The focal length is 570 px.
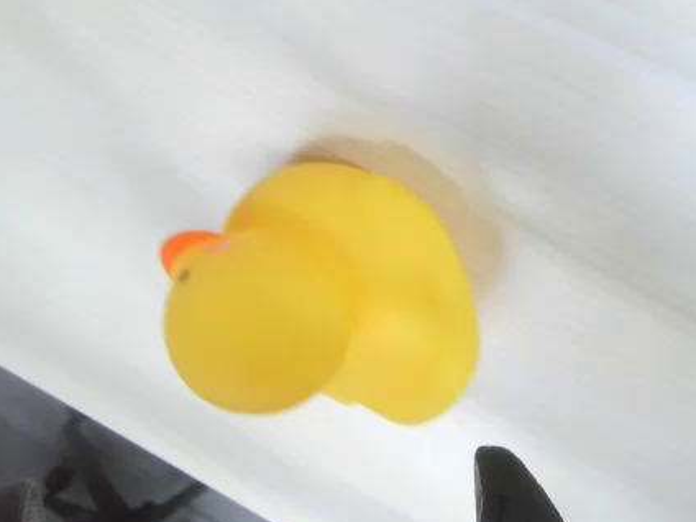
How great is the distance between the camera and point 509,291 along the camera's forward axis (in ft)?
0.537

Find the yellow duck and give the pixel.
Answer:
(319,293)

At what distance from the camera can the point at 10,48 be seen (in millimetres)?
195

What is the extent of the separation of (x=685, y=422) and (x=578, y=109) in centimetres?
9.3

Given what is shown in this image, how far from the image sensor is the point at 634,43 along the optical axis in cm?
13.7

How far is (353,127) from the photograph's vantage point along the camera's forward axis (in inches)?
6.50

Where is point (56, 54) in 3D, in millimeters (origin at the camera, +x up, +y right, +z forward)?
(66, -93, 191)

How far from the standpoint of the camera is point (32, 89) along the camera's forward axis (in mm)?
198

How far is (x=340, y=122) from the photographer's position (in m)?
0.166

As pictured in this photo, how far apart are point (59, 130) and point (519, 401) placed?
176 mm

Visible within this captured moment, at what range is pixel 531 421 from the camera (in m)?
0.173

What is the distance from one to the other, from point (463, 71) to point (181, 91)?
8.7 centimetres

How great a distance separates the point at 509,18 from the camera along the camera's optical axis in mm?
145

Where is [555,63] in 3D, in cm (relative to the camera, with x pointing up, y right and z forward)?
(4.9, 5.2, 14.4)

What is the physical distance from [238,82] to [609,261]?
0.118 m
